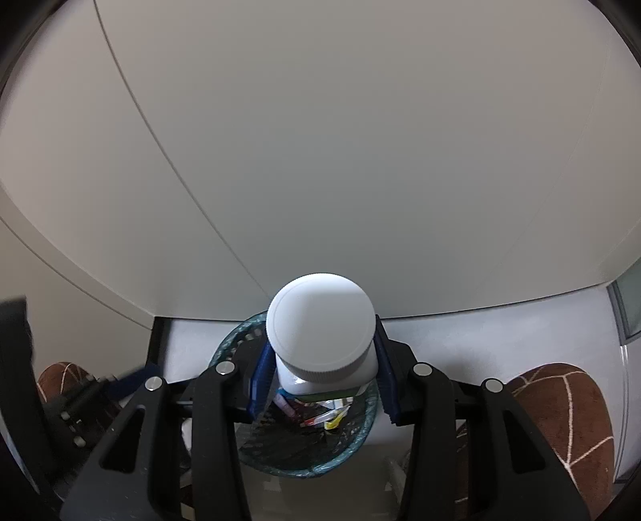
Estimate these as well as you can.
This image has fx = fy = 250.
Input: Guess how far pixel (275, 147) is from the lens.
[A] 70 millimeters
[B] 45 millimeters
[C] 167 millimeters
[D] 108 millimeters
Output: C
Input: Depth of pixel (337, 132) from the viewer?
[A] 97 millimeters
[B] 157 millimeters
Output: B
Input: what depth is pixel (404, 177) at
[A] 189 millimeters
[B] 394 millimeters
Output: A
Input: What is the distance between the camera and pixel (402, 252)?
[A] 508 millimeters
[B] 165 millimeters
[C] 290 millimeters
[D] 94 millimeters
Output: C
Input: How far does the camera sit from pixel (320, 209)?
[A] 104 millimeters
[B] 227 millimeters
Output: B
Input: how far away is pixel (365, 269) from the camera in this shot
[A] 987 millimeters
[B] 327 millimeters
[C] 568 millimeters
[D] 188 millimeters
Output: B
Input: Tell me if pixel (452, 319) is nearer to the camera than 390 millimeters.
[A] Yes
[B] No
Output: B
Input: What's the straight distance from pixel (320, 209) over to pixel (452, 319)?
[A] 522 millimeters
[B] 153 millimeters
[C] 282 millimeters
Output: A
